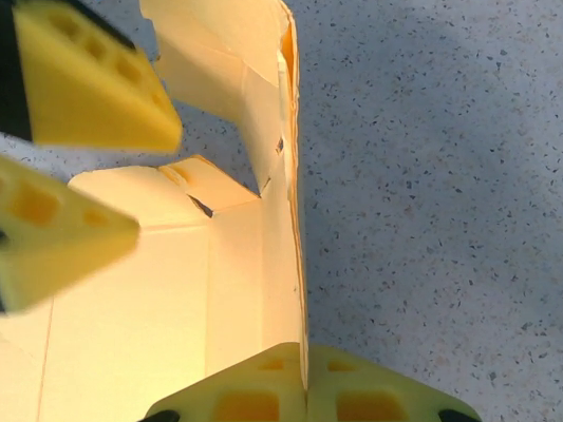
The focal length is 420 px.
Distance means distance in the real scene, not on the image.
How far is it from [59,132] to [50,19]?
4.2cm

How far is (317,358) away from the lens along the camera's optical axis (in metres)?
0.082

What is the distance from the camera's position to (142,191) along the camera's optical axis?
229 mm

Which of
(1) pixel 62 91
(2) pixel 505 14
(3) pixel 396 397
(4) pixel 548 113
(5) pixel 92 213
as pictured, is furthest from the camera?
(2) pixel 505 14

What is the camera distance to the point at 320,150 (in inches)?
10.03

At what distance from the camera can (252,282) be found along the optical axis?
22.5 cm

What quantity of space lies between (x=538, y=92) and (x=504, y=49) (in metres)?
0.035

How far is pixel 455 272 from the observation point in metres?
0.224

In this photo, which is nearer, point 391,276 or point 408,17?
point 391,276

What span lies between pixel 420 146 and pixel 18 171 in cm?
20.6

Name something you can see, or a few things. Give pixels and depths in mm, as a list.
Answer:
- paper box (143, 346): 222 mm

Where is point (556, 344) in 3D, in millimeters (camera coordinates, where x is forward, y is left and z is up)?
(207, -143, -70)

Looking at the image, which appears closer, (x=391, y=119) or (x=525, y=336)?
(x=525, y=336)

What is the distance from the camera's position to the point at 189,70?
0.189 metres

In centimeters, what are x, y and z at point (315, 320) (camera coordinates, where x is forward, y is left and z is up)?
(23.0, -1.9, -6.1)

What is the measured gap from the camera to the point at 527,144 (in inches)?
9.25

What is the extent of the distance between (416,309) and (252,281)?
0.091 meters

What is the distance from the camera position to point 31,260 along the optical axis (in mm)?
103
